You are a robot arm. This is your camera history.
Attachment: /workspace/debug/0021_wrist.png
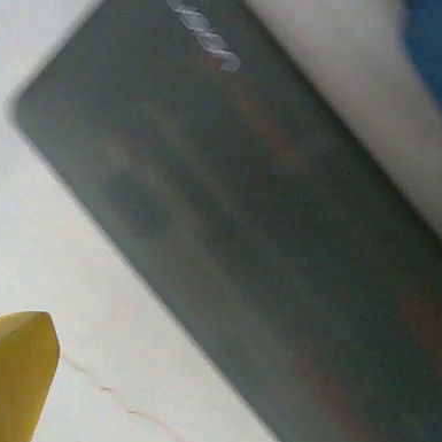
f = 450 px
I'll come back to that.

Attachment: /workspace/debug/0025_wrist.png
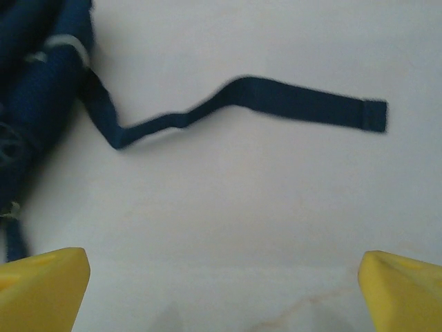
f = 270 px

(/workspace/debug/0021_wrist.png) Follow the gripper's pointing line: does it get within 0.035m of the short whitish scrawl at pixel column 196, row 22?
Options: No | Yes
No
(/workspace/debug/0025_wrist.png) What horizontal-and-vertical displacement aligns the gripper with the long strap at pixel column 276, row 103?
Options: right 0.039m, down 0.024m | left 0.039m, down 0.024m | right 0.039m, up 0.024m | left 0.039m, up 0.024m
right 0.039m, up 0.024m
